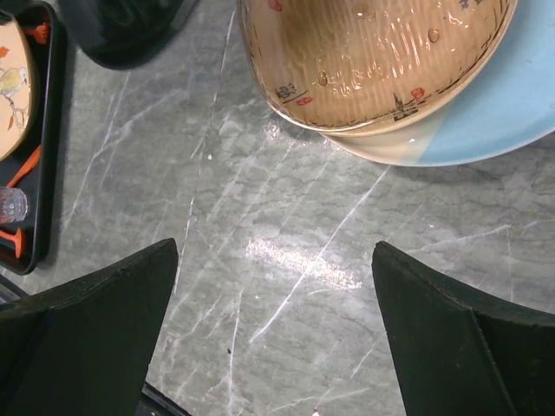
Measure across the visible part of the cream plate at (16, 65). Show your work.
Physical size ~ 15.2 cm
Edges: (17, 23), (17, 146)
Size in the image = 146 - 23 = 123 px
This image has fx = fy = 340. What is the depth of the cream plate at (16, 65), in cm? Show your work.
Depth = focal length * physical size / size in the image = 340 * 15.2 / 123 = 42.0 cm
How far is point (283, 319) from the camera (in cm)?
29.1
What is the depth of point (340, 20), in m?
0.207
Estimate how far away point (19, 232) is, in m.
0.458
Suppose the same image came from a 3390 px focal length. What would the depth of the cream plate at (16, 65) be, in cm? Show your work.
Depth = focal length * physical size / size in the image = 3390 * 15.2 / 123 = 418.9 cm
